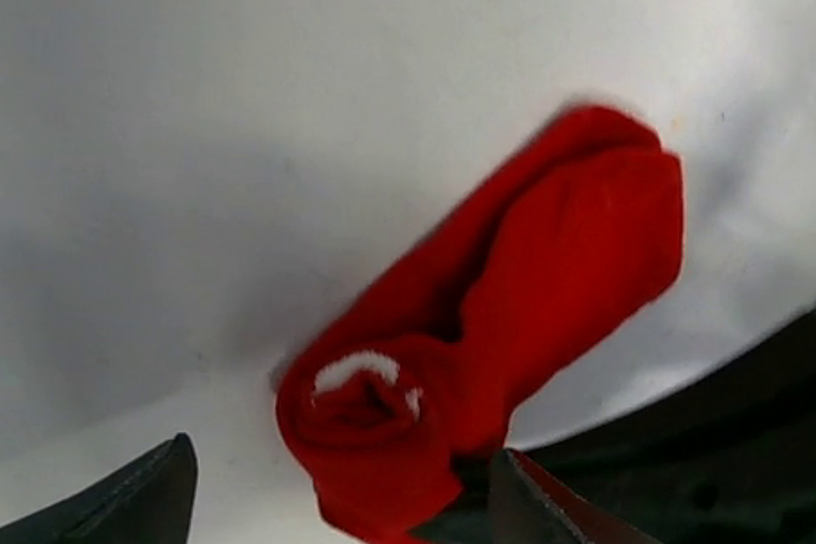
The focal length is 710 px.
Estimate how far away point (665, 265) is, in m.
0.224
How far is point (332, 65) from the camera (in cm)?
14.2
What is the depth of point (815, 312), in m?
0.176
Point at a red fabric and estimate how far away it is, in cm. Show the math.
Pixel: (564, 244)
Endpoints: (324, 518), (643, 125)
Apparent span = √((643 - 324)² + (518 - 125)²) = 506 px
Physical span ≈ 14.1 cm
Depth = focal length · physical span / apparent span = 710 · 14.1 / 506 = 19.8 cm
